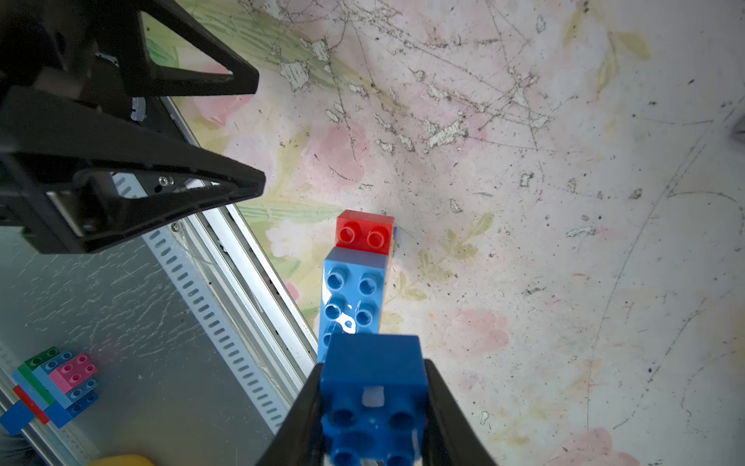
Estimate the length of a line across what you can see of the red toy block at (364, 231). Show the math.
True span ≈ 3.2 cm
Edges: (336, 227), (392, 236)
Apparent span = sqrt((392 - 336)^2 + (236 - 227)^2) = 57 px
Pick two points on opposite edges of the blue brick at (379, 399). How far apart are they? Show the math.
True span ≈ 3.1 cm
Edges: (322, 399), (427, 399)
Apparent span = 427 - 322 = 105 px
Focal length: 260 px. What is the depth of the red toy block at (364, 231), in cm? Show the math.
Distance = focal length * true span / apparent span = 260 * 3.2 / 57 = 14.6 cm
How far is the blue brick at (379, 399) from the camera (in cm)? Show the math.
Distance = focal length * true span / apparent span = 260 * 3.1 / 105 = 7.7 cm
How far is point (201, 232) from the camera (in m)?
0.300
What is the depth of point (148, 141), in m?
0.098
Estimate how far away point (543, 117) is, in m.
0.217
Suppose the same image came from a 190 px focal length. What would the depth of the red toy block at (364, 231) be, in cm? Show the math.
Distance = focal length * true span / apparent span = 190 * 3.2 / 57 = 10.7 cm
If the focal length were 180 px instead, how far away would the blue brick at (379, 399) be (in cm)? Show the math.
Distance = focal length * true span / apparent span = 180 * 3.1 / 105 = 5.3 cm
